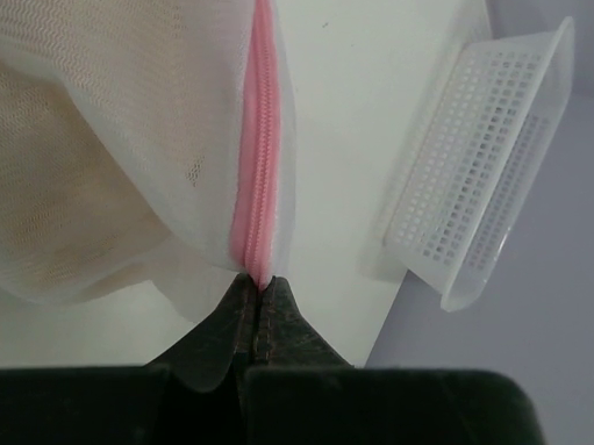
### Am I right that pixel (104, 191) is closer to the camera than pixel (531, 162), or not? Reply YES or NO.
YES

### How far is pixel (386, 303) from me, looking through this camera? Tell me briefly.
Somewhere near 27.4 inches.

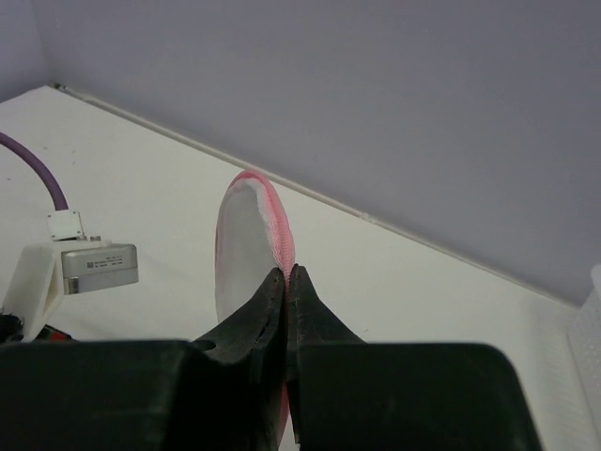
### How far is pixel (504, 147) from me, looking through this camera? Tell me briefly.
Somewhere near 18.1 inches.

